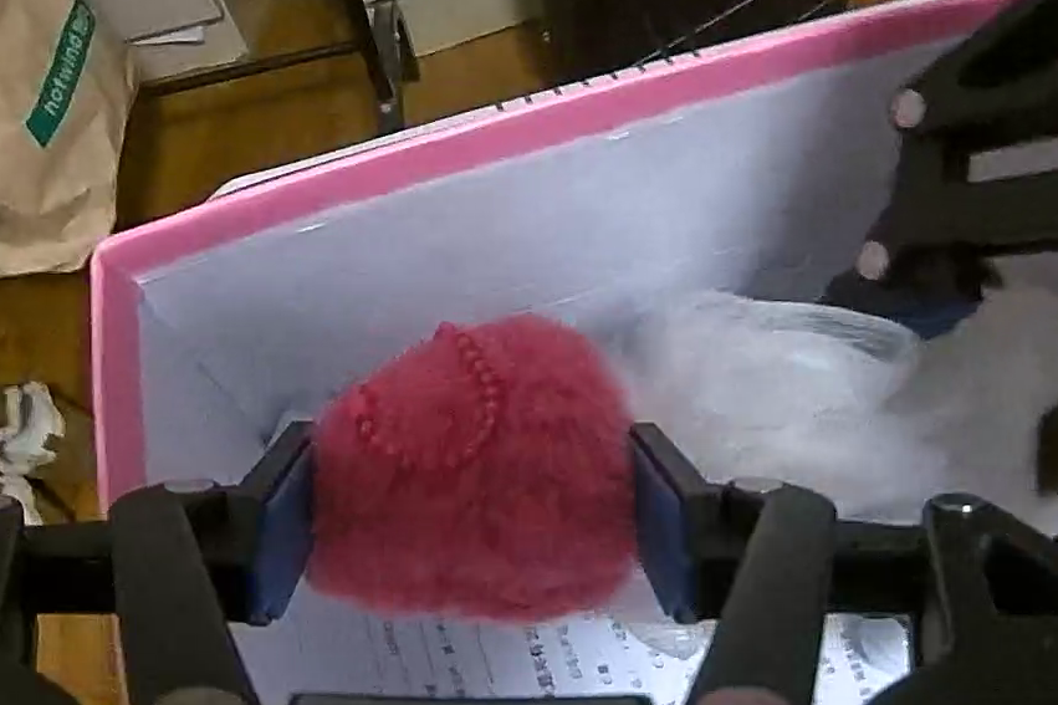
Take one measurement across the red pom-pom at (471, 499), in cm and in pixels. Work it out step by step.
True size ≈ 4.7 cm
Opposite edges: (471, 325), (471, 618)
Apparent size = 618 - 325 = 293 px
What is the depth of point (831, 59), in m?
0.170
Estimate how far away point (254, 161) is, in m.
1.165
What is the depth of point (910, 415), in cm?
15.0
